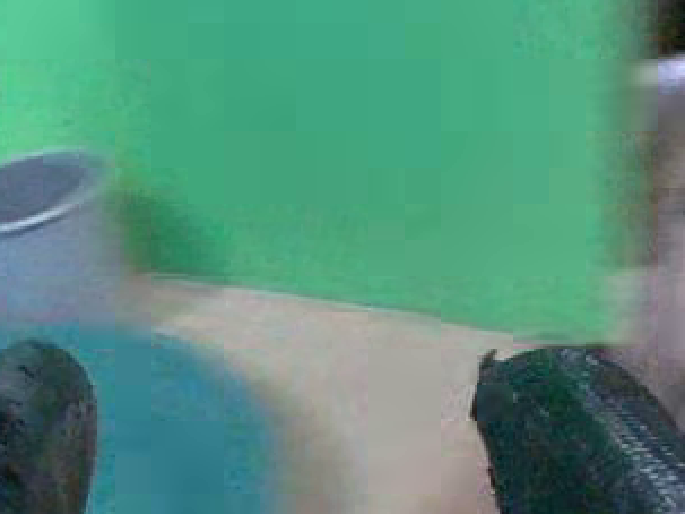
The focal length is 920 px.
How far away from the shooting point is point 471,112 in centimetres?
35.3

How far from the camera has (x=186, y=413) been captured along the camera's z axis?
1.065ft

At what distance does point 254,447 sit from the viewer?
0.964 feet

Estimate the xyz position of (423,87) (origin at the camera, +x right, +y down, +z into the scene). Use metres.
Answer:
(0.029, -0.064, 0.359)

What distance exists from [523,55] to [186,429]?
17.6 cm

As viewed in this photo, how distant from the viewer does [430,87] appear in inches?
14.06

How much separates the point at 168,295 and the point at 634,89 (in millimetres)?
235

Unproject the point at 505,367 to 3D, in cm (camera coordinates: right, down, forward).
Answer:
(1.6, 1.2, 9.7)

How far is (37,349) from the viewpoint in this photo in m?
0.094

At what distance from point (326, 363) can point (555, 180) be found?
0.116 m

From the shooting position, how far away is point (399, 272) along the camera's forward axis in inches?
15.79

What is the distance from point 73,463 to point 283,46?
0.309 m

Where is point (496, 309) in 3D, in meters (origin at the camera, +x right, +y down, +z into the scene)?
(0.061, 0.022, 0.385)

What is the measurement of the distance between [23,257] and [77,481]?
29.8 centimetres

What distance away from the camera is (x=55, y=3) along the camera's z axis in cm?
43.1

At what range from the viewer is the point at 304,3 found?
36.8cm

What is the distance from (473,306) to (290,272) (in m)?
0.089

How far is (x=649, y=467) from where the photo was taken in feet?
0.242
